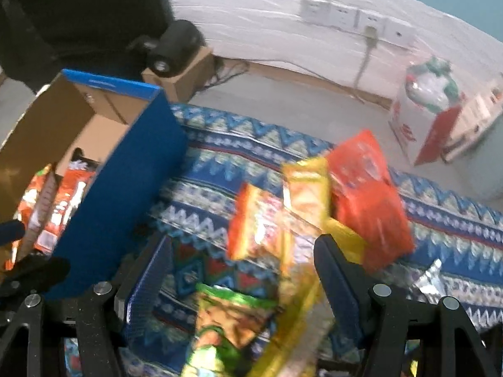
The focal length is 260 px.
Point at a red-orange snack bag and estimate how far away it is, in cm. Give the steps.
Pixel: (255, 226)
Edges: (254, 257), (257, 187)
Apparent span = √((257 − 254)² + (257 − 187)²) = 70 px
Physical span ≈ 7.2 cm
Distance = focal length × physical span ÷ apparent span = 260 × 7.2 ÷ 70 = 26.7 cm
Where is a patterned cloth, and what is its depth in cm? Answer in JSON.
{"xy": [227, 160], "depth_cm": 31.5}
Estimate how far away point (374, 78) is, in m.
0.75
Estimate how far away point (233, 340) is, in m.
0.19
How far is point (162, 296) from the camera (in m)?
0.24
